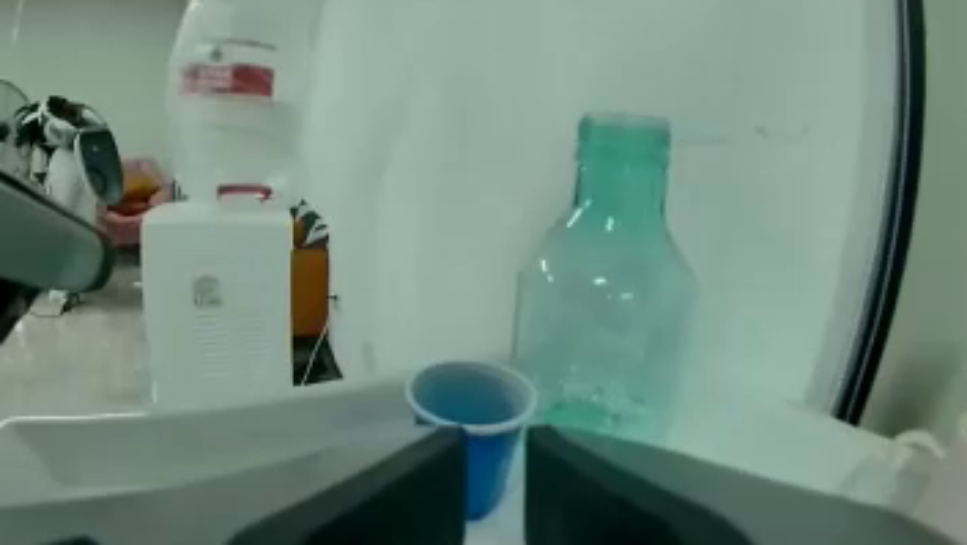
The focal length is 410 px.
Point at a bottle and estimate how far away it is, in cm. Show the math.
Position in the image: (604, 294)
Edges: (533, 260), (695, 287)
Size in pixels = sqrt((695 - 533)**2 + (287 - 260)**2) = 164 px
True size ~ 11.0 cm
Distance = focal length * true size / size in pixels = 410 * 11.0 / 164 = 27.5 cm
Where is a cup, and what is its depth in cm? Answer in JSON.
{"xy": [488, 401], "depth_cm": 24.4}
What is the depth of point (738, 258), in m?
0.305
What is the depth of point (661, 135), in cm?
24.8
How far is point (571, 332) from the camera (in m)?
0.262
